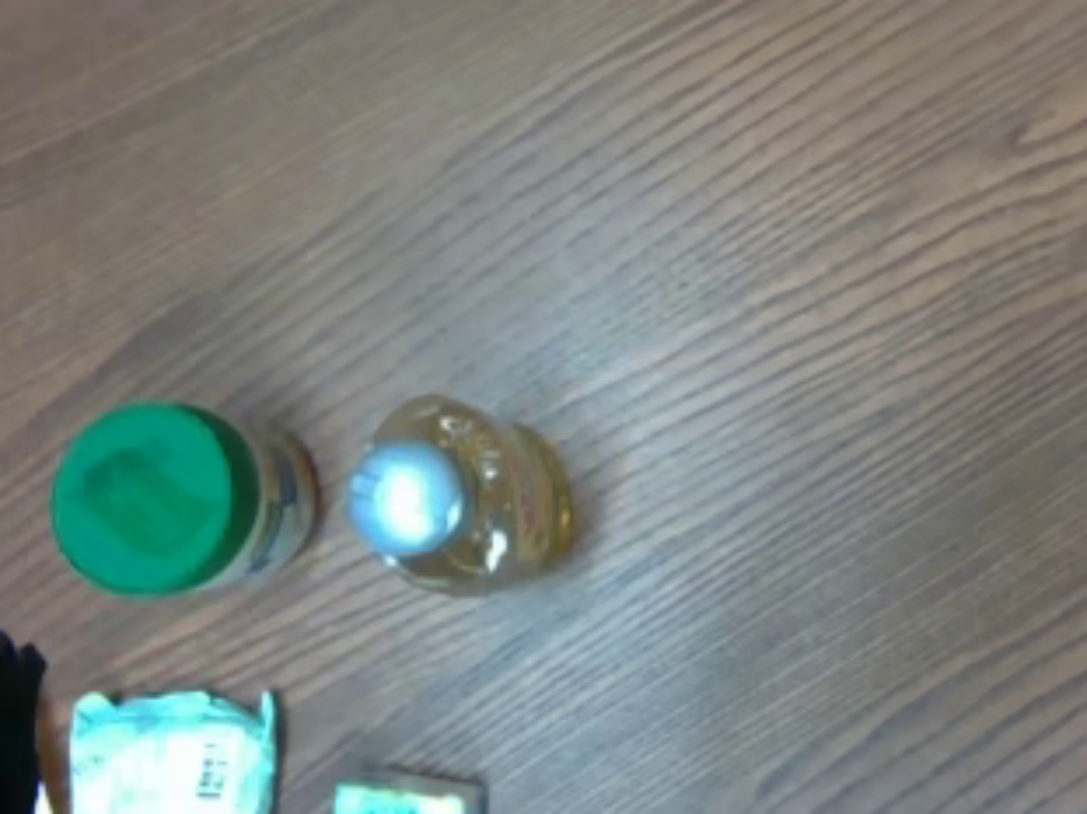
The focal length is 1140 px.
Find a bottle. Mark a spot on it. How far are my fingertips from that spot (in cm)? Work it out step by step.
Where the fingertips would meet: pixel (630, 698), depth ≈ 9.5 cm
Bottle: pixel (180, 508), depth ≈ 38.5 cm
Forward = object depth − fingertip depth = 38.5 − 9.5 = 29.0 cm
Right of the fingertips ≈ -15.4 cm
Down from the fingertips ≈ 4.2 cm
Total distance = √(forward² + right² + down²) = √(29.0² + (-15.4)² + 4.2²) = 33.1 cm
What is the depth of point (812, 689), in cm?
43.8
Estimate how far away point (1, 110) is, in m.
0.514
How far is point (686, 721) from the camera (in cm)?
43.9
